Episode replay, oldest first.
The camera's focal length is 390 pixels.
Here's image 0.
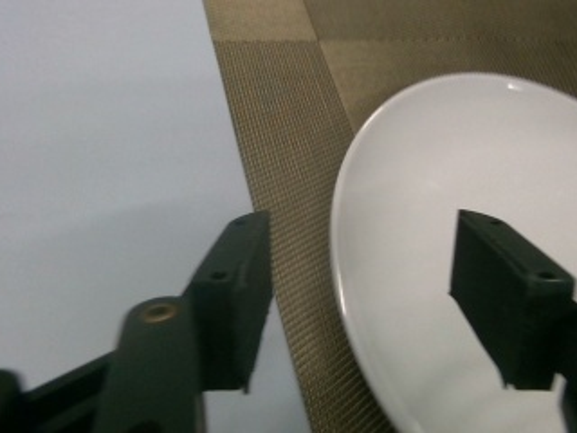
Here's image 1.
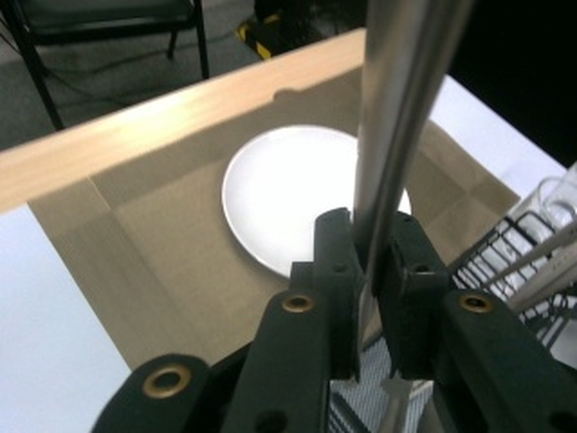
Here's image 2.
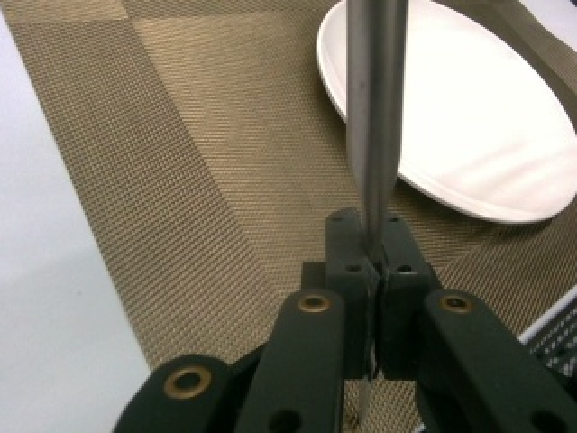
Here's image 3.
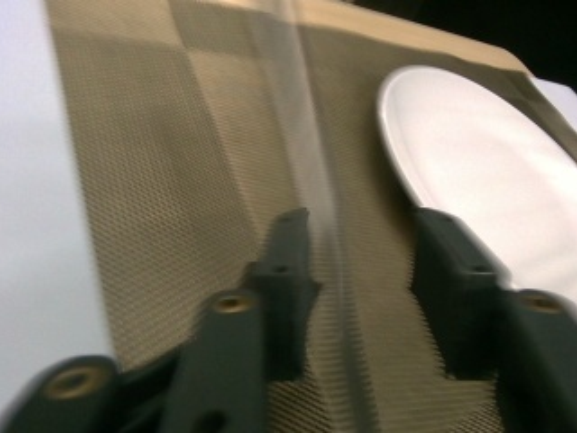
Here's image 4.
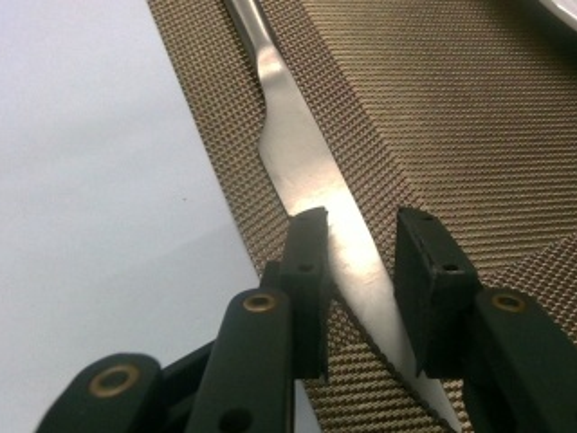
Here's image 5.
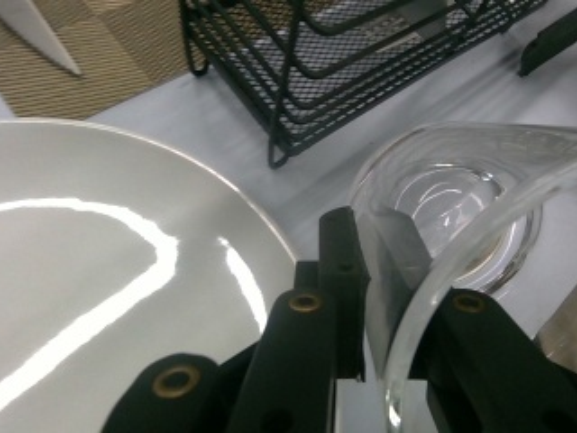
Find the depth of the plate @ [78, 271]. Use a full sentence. In camera coordinates, the plate @ [78, 271] has a depth of 158 millimetres.
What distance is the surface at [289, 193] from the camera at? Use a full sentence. From where the picture was taken, the surface at [289, 193] is about 184 millimetres away.
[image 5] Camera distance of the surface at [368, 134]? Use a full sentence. The surface at [368, 134] has a depth from the camera of 203 millimetres.
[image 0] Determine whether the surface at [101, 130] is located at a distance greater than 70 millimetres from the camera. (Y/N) Y
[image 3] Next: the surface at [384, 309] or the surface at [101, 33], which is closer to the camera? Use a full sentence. Looking at the surface at [384, 309] and the surface at [101, 33], the camera sits closer to the surface at [384, 309].
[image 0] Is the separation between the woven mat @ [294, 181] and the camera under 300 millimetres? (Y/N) Y
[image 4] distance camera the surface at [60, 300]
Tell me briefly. The surface at [60, 300] is at a depth of 111 millimetres.
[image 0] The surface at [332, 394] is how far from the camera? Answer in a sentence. The distance from the camera to the surface at [332, 394] comes out to 136 millimetres.
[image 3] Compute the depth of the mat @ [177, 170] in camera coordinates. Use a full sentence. The z-distance from the camera to the mat @ [177, 170] is 157 millimetres.
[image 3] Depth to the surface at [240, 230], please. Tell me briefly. The scene depth at the surface at [240, 230] is 153 millimetres.
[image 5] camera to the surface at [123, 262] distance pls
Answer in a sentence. The distance from the camera to the surface at [123, 262] comes out to 160 millimetres.
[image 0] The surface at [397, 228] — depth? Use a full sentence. Relative to the camera, the surface at [397, 228] sits at a depth of 165 millimetres.
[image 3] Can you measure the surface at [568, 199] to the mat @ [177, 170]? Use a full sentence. From the surface at [568, 199] to the mat @ [177, 170] it is 272 millimetres.
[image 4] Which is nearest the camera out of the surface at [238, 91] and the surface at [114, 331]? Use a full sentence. Of the surface at [238, 91] and the surface at [114, 331], nearest the camera position is the surface at [114, 331].
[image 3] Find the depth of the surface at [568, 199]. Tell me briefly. The surface at [568, 199] sits 267 millimetres from the camera.
